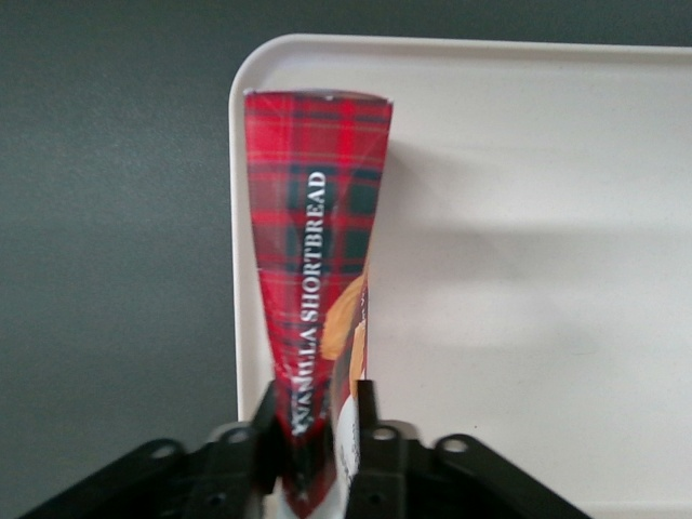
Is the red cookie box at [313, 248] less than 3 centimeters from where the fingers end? no
